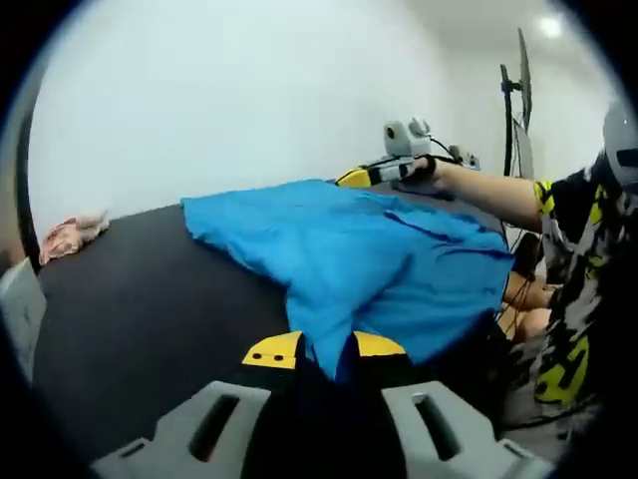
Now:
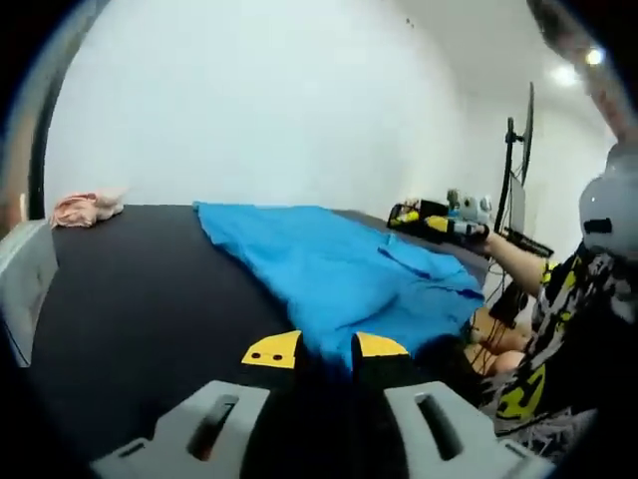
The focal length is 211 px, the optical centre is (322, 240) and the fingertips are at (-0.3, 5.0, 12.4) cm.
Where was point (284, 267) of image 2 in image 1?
[278, 249]
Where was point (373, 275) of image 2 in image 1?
[380, 244]
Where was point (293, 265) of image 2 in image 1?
[288, 246]
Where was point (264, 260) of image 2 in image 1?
[255, 246]
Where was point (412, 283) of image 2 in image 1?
[429, 250]
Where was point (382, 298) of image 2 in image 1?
[392, 267]
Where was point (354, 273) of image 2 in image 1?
[358, 244]
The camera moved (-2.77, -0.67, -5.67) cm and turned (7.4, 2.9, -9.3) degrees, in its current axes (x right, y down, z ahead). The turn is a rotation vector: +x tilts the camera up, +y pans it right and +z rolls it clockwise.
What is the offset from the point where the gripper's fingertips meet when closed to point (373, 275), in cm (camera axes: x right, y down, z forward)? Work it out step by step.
Match in image 1: (380, 244)
Lens distortion: small
Without the rotation = (380, 244) rotated by (-7.4, -2.9, 9.3) degrees = (366, 280)
Parallax in x = 366 - 373 = -7 px, too small to triangulate
Estimated depth: about 28.3 cm
Right of the camera: about 7.0 cm
Down from the camera: about 4.8 cm
From the fingertips = (right, down, depth) - fingertips = (7.0, 4.8, 28.3) - (-0.3, 5.0, 12.4) = (7.3, -0.2, 15.9) cm
Between the fingers? no
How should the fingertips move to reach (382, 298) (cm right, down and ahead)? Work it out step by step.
Match in image 1: (392, 267)
Lens distortion: too large to triangulate
Estimated depth: about 22.6 cm
Right of the camera: about 6.7 cm
Down from the camera: about 6.6 cm
From the fingertips = (right, down, depth) - fingertips = (6.7, 6.6, 22.6) - (-0.3, 5.0, 12.4) = (7.0, 1.6, 10.2) cm
Between the fingers? no
